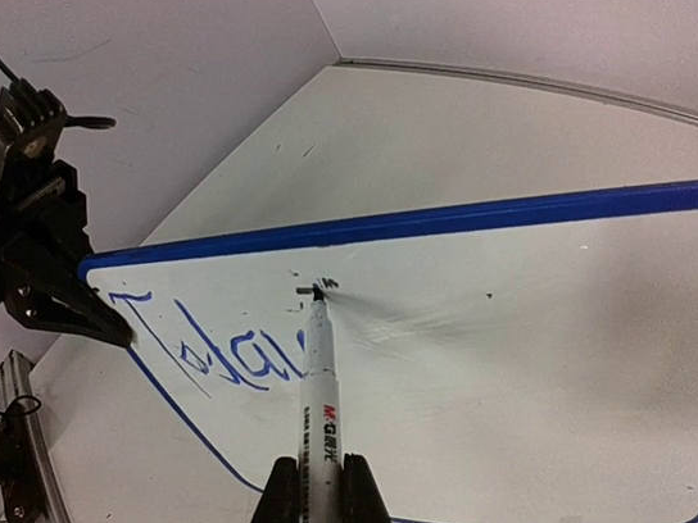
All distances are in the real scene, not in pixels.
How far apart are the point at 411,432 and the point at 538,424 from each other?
0.053 meters

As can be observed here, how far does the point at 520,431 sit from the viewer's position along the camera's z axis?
0.155 metres

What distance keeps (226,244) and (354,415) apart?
0.299 feet

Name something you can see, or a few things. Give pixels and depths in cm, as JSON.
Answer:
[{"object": "white marker", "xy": [321, 390], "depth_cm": 10.7}]

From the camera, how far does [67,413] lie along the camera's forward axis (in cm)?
44.9

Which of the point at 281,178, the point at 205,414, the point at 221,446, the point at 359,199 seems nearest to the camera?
the point at 205,414

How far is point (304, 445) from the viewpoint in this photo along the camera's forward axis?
0.095 m

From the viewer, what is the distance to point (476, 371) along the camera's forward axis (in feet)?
0.464

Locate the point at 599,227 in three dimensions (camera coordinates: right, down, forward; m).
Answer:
(0.062, -0.008, 0.097)

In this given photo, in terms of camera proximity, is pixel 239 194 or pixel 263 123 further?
pixel 263 123

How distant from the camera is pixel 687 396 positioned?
0.388ft

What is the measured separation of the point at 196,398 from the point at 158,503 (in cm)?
20.1

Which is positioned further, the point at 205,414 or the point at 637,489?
the point at 205,414

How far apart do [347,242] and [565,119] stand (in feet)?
1.328

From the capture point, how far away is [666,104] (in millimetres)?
392

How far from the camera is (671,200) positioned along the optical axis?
0.085 meters

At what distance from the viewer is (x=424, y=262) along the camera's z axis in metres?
0.121

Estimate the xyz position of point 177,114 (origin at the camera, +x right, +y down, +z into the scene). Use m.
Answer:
(-0.254, -0.220, 0.601)
